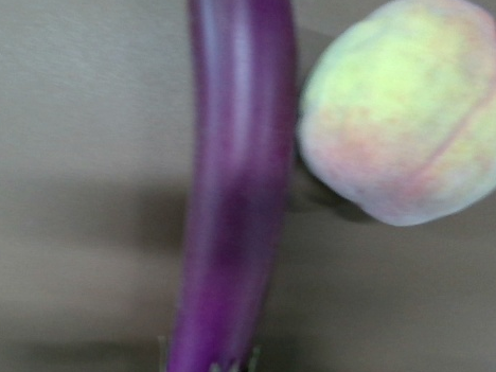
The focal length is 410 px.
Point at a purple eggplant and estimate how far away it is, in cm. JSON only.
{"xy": [241, 24], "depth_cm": 14.3}
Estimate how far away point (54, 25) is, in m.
0.167
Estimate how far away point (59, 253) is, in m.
0.192
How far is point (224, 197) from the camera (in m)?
0.159
